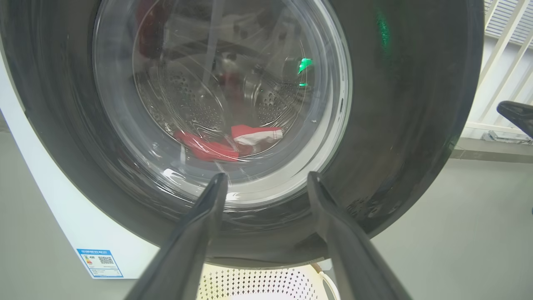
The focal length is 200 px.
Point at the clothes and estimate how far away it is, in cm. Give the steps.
Position in the image: (212, 148)
Edges: (182, 142), (237, 160)
Size in pixels = sqrt((237 - 182)**2 + (160 - 142)**2) = 58 px
True size ~ 11.2 cm
Distance from the camera = focal length * true size / size in pixels = 200 * 11.2 / 58 = 38.6 cm
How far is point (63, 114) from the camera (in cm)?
24.2
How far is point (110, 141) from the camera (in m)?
0.289
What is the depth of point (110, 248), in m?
0.413
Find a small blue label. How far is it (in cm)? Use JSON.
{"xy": [100, 262], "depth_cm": 43.5}
